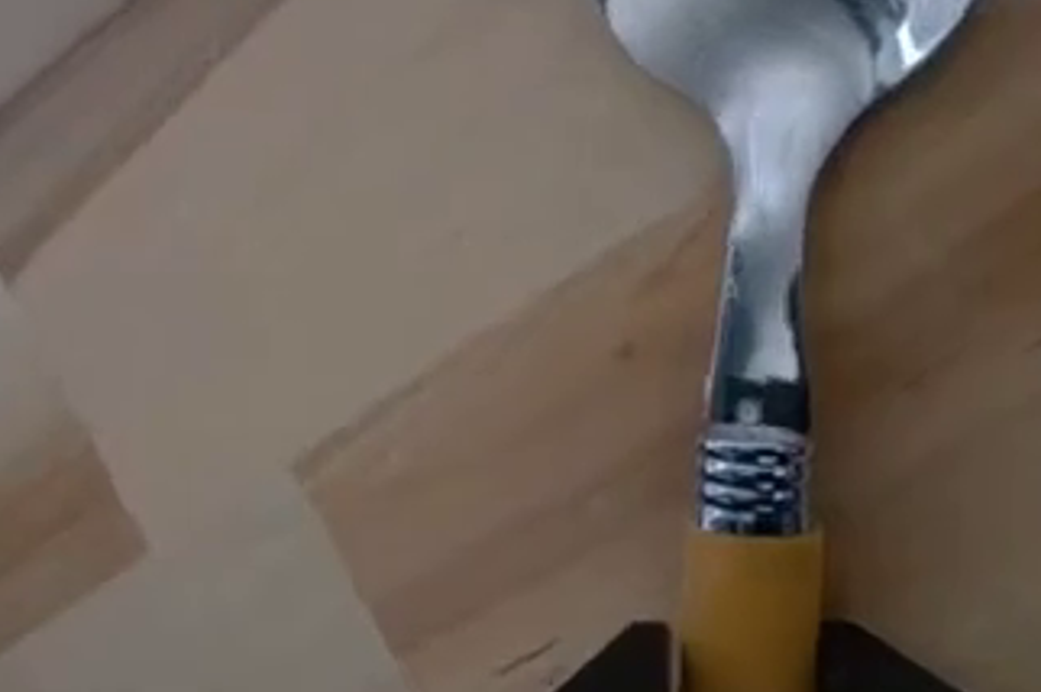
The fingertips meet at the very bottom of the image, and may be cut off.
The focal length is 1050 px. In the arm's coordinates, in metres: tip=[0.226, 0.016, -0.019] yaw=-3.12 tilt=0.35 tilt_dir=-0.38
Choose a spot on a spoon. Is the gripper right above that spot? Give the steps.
Spoon: pixel (780, 8)
Where the gripper would land: (760, 683)
Gap right in the picture ≈ 0.002 m
Gap up in the picture ≈ 0.065 m
Picture right, in the arm's axes = (cos(yaw), sin(yaw)) = (cos(-3.12), sin(-3.12)) = (-1.000, -0.022)
Picture up, in the arm's axes = (-sin(yaw), cos(yaw)) = (0.022, -1.000)
Move = gap right × picture right + gap up × picture up = 0.002 × (-1.000, -0.022) + 0.065 × (0.022, -1.000) = (-0.001, -0.065) m
Target = tip + move = (0.226, 0.016) + (-0.001, -0.065) = (0.225, -0.049) m
Length of the move = √((-0.001)² + (-0.065)²) = 0.065 m
Lined up (within 0.02 m)? 0.065 ≥ 0.02, so no
